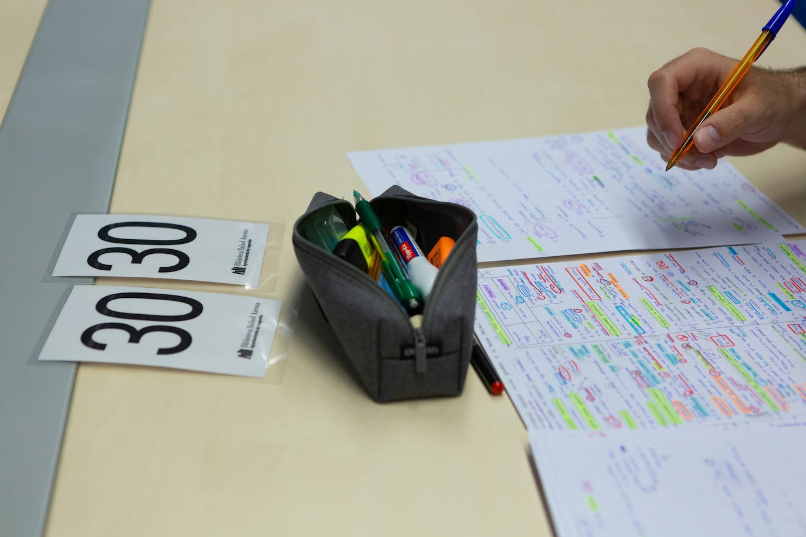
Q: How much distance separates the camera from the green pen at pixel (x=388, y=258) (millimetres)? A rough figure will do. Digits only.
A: 562
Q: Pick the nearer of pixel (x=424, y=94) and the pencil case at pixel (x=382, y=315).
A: pencil case at pixel (x=382, y=315)
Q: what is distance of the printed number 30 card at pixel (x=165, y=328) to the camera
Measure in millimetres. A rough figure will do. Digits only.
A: 562
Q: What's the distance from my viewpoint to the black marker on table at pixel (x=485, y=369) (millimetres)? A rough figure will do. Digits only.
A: 548
